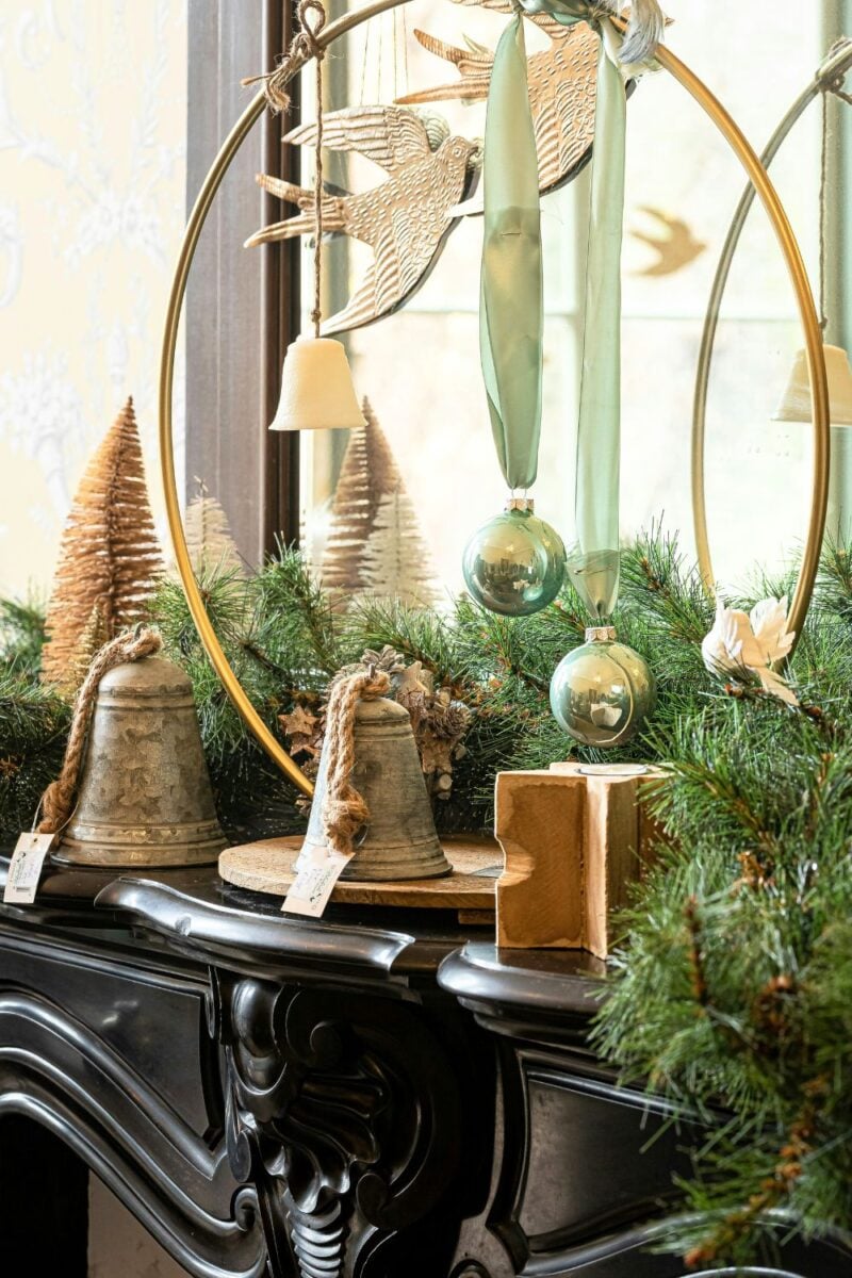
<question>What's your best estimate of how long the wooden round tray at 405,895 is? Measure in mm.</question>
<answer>around 176 mm</answer>
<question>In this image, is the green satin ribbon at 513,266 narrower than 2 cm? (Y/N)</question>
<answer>N</answer>
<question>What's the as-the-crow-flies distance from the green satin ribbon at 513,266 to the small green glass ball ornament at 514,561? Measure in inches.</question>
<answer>around 8 in</answer>
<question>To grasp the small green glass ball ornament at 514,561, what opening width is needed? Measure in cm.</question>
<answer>around 8 cm</answer>
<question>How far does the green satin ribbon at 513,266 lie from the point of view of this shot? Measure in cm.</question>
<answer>around 144 cm</answer>
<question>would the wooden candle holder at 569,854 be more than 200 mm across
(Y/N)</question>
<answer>N</answer>
